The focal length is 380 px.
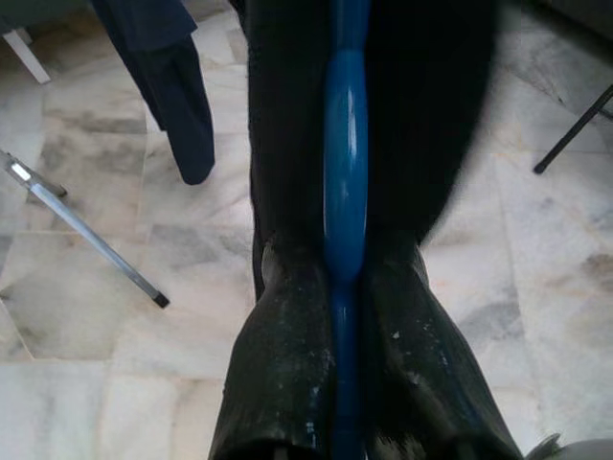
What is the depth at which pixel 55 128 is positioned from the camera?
43.50 inches

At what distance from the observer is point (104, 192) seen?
3.229 feet

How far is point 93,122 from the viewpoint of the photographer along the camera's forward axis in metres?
1.114

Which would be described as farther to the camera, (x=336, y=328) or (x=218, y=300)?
(x=218, y=300)

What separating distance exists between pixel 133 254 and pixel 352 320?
0.915 meters

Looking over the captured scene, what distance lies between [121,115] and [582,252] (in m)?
1.276

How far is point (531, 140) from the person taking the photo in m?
1.040

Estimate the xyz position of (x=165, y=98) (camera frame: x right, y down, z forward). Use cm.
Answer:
(-25.1, -24.1, 68.3)

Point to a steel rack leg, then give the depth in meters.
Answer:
[87, 231], 0.718 meters

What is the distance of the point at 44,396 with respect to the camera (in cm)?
74.5

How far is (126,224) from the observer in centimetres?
93.3

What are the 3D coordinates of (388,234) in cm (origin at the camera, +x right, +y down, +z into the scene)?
(1.8, 0.0, 8.2)

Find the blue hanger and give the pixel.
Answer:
[345,192]

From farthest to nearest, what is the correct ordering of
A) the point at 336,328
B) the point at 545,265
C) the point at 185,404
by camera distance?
1. the point at 545,265
2. the point at 185,404
3. the point at 336,328

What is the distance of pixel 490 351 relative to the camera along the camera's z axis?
2.540ft

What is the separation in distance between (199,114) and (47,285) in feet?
1.698

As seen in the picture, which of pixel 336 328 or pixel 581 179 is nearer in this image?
pixel 336 328

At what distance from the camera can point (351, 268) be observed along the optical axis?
0.075 m

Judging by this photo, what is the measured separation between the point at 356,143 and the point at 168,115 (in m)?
0.736
